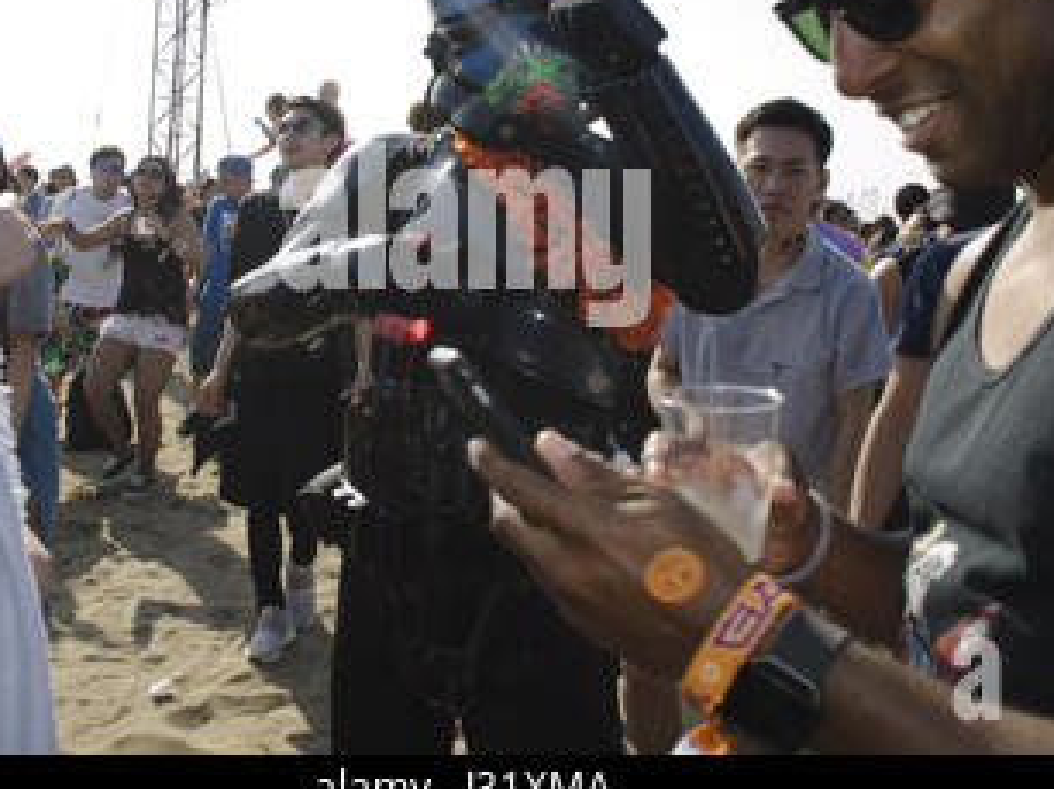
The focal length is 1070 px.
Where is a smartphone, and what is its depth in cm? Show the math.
Position in the image: (483, 408)
Edge pixels: (435, 349), (545, 473)
Span in the image = √((545 - 435)² + (473 - 349)²) = 166 px
True span ≈ 8.4 cm
Distance = focal length · true span / span in the image = 1070 · 8.4 / 166 = 54.1 cm
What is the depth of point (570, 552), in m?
0.483
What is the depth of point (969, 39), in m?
0.503
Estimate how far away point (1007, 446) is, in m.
0.488
